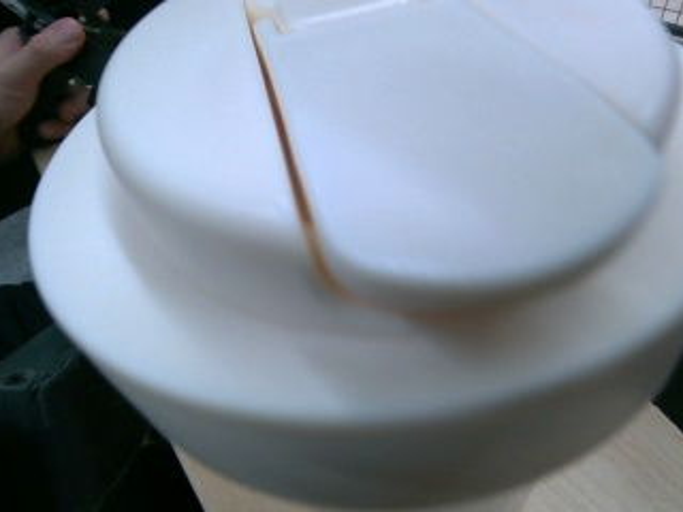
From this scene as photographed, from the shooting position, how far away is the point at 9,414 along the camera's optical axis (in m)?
0.058

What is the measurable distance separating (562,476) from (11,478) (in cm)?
17.9

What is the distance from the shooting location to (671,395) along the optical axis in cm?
7.5

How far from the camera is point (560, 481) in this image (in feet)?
0.566

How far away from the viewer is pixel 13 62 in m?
0.349

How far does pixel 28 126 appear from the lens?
1.270 feet

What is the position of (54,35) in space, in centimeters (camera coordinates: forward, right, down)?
(34.6, -20.8, -16.0)

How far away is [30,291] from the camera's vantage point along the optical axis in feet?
1.276

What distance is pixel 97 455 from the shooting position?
0.215 ft

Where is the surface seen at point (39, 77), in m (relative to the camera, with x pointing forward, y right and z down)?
(0.360, -0.227, -0.134)

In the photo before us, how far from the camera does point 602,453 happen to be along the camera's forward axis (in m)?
0.176

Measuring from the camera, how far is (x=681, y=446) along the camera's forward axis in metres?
0.172

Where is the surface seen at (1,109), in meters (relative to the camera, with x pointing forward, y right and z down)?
(0.362, -0.256, -0.110)

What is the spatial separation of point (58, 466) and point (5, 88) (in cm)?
39.4
